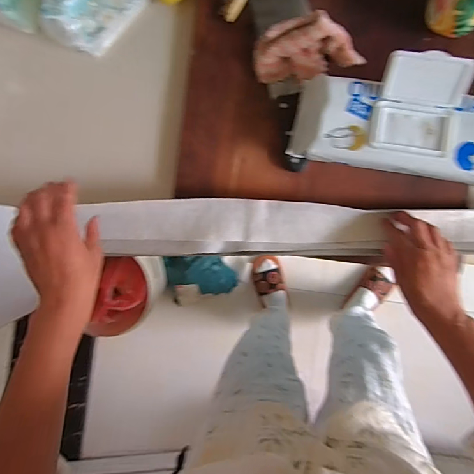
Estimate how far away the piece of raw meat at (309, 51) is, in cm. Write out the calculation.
Endpoints: (253, 66), (351, 37)
True span ≈ 14.5 cm
Apparent span = √((351 − 253)² + (66 − 37)²) = 102 px
Focal length ≈ 360 px
Distance from the camera = focal length × true span / apparent span = 360 × 14.5 / 102 = 51.2 cm
